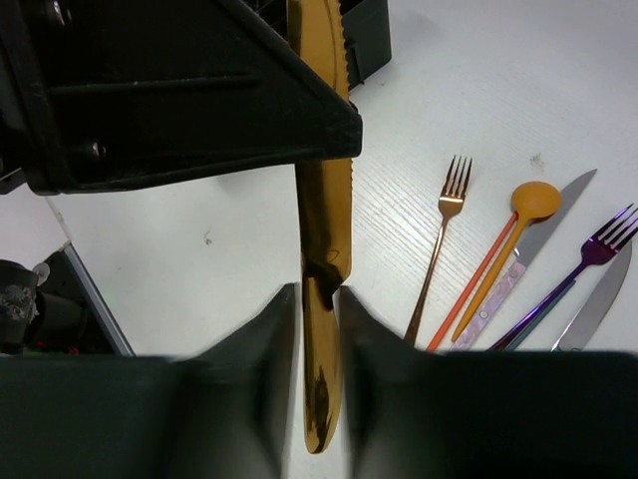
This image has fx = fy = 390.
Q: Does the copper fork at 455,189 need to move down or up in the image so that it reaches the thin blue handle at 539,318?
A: down
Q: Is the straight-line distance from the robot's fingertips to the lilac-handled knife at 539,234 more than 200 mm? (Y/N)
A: Y
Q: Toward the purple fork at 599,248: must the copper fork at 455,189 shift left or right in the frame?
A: right
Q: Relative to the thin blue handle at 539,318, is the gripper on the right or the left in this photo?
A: left
